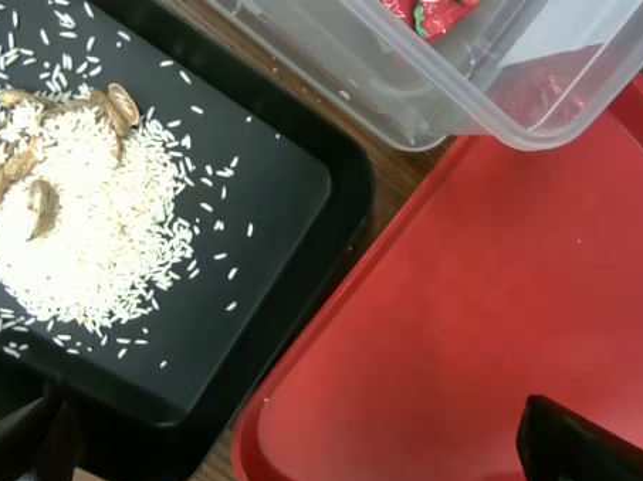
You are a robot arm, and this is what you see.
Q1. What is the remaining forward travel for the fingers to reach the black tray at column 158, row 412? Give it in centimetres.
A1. It's 11.2 centimetres.

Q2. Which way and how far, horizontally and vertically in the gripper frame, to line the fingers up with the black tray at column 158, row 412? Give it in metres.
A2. Go 0.075 metres left and 0.110 metres down.

